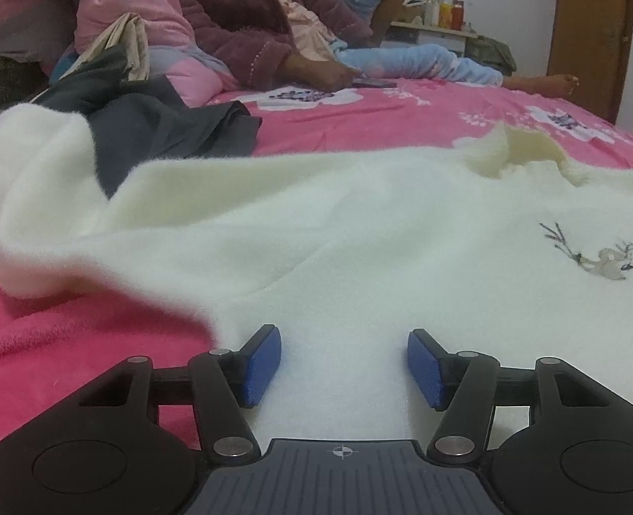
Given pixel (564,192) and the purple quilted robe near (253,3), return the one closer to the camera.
That would be pixel (564,192).

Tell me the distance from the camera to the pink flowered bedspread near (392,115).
525 mm or so.

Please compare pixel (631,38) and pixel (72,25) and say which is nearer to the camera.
Pixel (72,25) sits closer.

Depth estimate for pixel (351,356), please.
Somewhere near 148 mm.

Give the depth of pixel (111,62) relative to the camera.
Close to 367 mm.

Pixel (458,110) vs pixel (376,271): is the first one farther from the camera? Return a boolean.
True

